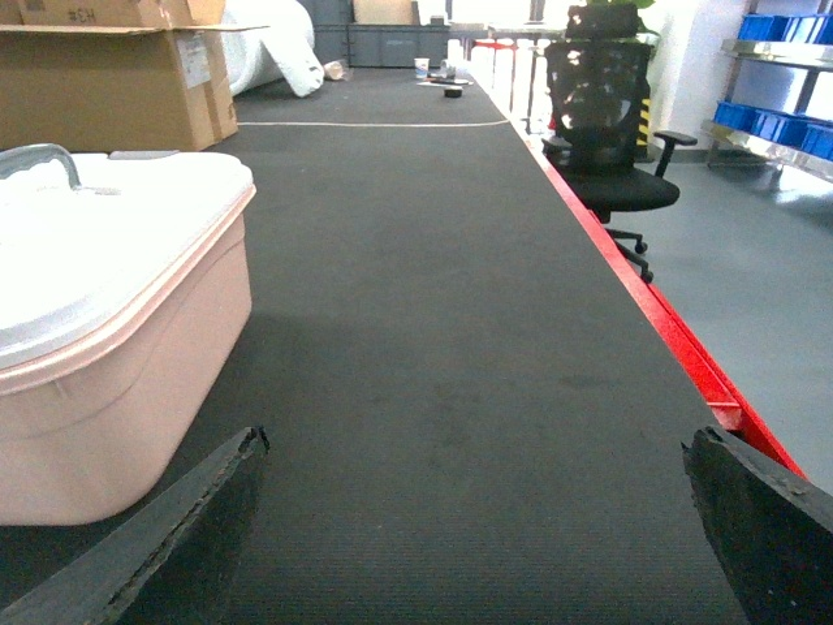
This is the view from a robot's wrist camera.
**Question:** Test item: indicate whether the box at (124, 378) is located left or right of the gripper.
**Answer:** Confirmed: left.

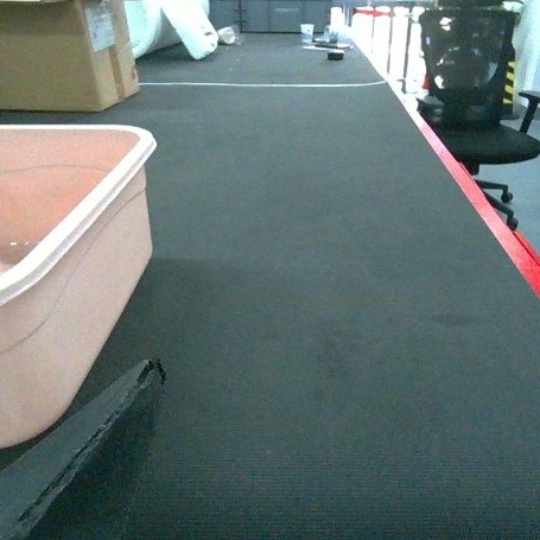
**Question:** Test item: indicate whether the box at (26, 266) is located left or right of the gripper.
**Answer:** Confirmed: left.

